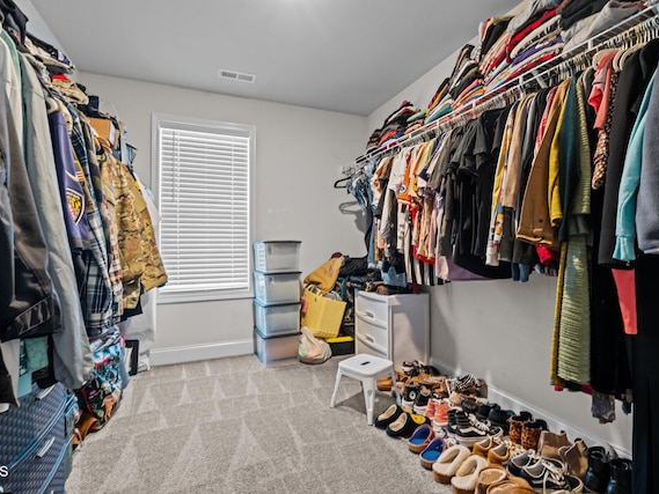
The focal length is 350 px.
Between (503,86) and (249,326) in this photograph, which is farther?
(249,326)

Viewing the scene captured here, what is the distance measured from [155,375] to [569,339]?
9.49ft

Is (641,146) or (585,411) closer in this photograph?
(641,146)

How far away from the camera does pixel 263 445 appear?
1821 millimetres

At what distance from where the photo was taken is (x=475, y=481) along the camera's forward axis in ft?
4.69

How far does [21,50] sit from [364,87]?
261 cm

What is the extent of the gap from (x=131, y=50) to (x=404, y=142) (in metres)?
2.10

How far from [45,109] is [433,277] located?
6.11 ft

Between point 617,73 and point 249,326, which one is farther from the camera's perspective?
point 249,326

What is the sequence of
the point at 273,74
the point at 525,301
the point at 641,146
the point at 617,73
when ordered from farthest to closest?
the point at 273,74, the point at 525,301, the point at 617,73, the point at 641,146

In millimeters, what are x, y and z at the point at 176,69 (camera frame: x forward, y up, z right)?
(2867, 1434, -1233)

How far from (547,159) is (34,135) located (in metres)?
1.49

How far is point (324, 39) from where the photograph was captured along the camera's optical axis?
2.44m

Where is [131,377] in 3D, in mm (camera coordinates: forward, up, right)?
(2803, -1029, -1555)

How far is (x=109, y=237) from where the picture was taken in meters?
1.33

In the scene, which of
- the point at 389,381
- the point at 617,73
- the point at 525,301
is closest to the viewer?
the point at 617,73

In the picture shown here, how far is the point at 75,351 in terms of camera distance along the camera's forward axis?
860 millimetres

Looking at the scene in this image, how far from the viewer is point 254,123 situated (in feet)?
11.2

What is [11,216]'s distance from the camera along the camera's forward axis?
681mm

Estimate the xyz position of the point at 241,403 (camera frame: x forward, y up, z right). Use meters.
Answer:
(2.33, -1.03, -0.58)

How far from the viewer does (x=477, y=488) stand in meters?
1.40

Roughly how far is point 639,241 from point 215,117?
331cm

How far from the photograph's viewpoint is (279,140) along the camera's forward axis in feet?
11.5
